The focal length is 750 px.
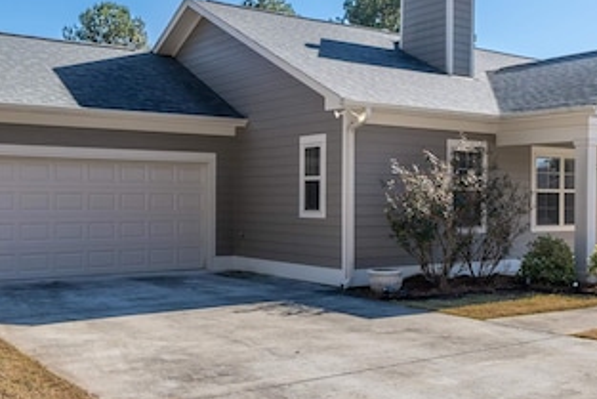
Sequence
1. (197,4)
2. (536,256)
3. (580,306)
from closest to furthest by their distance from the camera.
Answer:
(580,306), (536,256), (197,4)

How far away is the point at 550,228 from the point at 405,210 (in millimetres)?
4753

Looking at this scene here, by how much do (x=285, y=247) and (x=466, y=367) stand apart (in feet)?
23.1

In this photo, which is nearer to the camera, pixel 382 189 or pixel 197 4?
pixel 382 189

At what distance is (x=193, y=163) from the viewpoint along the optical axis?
48.5 feet

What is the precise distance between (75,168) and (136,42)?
106 ft

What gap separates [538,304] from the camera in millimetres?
10721

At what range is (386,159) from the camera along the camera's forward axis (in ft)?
41.6

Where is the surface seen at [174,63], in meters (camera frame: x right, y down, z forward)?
(-2.78, -3.07, 17.01)

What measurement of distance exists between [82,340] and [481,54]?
13.3 metres

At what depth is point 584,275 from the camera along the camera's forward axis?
40.8ft

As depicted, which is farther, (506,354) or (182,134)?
(182,134)

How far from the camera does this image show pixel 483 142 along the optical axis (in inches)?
542

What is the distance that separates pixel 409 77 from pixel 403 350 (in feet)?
25.7

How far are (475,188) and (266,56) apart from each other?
456 centimetres

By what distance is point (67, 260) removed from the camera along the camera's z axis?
1366cm

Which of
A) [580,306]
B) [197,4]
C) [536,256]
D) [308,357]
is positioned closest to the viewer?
[308,357]

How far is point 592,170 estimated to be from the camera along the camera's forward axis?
12510 millimetres

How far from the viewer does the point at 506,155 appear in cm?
1423

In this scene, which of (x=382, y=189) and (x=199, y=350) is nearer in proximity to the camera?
(x=199, y=350)

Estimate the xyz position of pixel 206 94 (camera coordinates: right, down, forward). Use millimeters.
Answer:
(-1878, -2184, 15609)

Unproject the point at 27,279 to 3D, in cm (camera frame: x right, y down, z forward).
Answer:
(-459, 135, 1325)

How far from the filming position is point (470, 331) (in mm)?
8818
